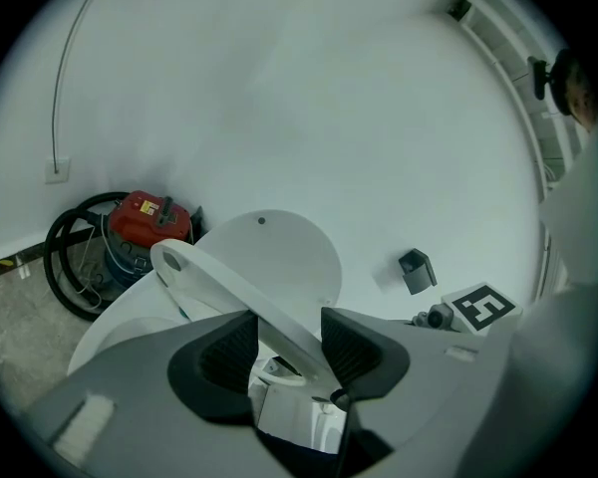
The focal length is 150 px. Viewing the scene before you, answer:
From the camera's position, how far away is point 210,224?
0.699 m

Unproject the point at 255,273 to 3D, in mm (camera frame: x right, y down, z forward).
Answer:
(-102, 82, 341)

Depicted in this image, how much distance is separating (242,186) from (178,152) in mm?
366

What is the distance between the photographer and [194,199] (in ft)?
2.202

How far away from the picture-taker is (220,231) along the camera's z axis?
12.35 inches

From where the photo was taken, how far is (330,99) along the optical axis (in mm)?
481

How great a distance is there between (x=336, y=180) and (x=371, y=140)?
8.81 inches

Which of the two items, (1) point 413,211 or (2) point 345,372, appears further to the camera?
(1) point 413,211

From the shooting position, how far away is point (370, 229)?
0.612 meters

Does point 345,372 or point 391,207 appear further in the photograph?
point 391,207

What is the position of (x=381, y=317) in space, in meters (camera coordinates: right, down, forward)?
(0.457, 0.433, 0.727)

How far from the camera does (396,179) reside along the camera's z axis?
541mm

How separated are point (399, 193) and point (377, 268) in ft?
1.135

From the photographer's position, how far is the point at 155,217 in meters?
0.375

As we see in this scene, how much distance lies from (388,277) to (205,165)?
1040 millimetres

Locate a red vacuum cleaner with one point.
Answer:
[148,218]

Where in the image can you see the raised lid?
(281, 250)

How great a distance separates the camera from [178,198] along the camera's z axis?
68.0cm

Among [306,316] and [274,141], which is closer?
[306,316]
